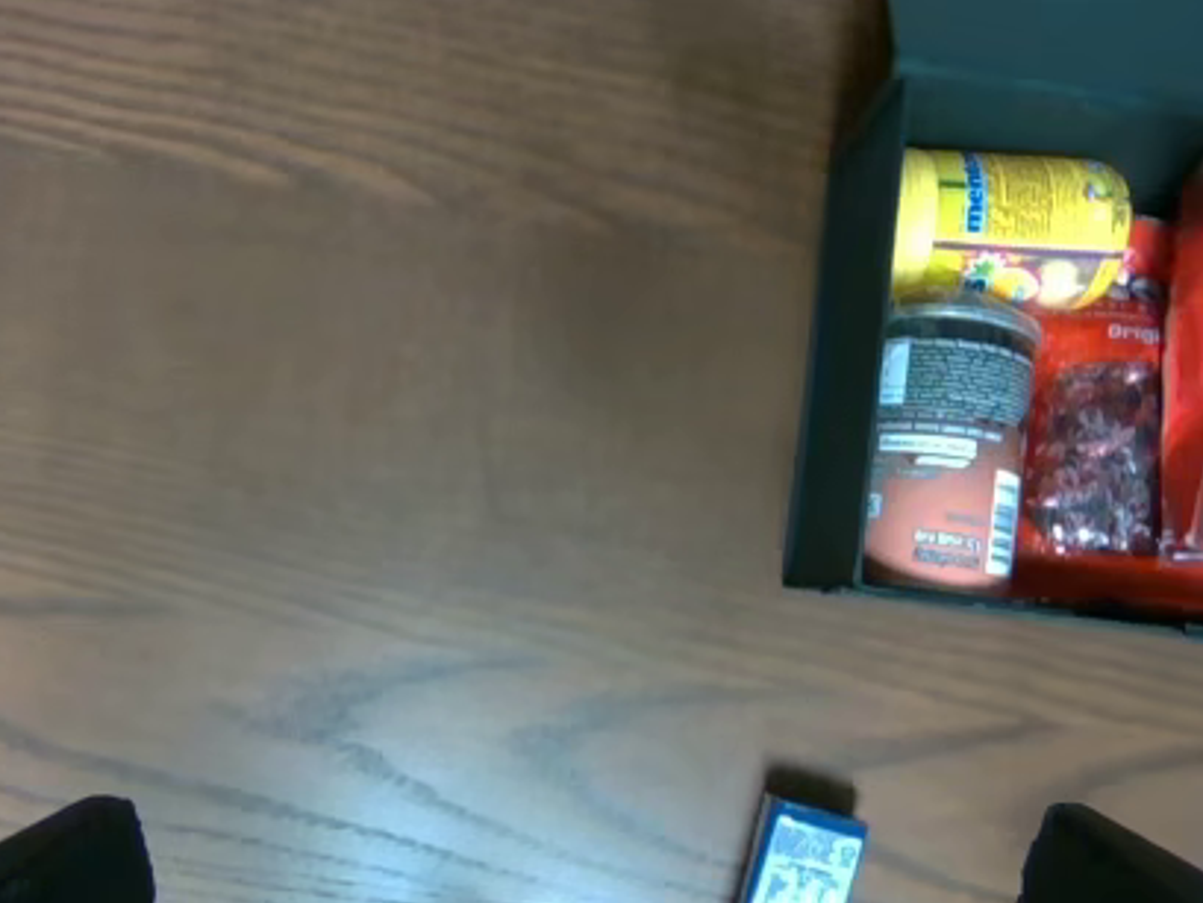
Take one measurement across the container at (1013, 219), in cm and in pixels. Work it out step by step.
True span ≈ 8.1 cm
Opposite edges: (902, 217), (1128, 239)
Apparent span = √((1128 - 902)² + (239 - 217)²) = 227 px
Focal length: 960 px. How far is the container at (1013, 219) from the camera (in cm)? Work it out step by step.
Distance from the camera = focal length · true span / apparent span = 960 · 8.1 / 227 = 34.3 cm
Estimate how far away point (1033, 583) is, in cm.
36.8
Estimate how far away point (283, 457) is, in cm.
39.1
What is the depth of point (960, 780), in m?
0.392
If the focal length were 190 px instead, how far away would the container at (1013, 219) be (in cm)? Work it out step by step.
Distance from the camera = focal length · true span / apparent span = 190 · 8.1 / 227 = 6.8 cm
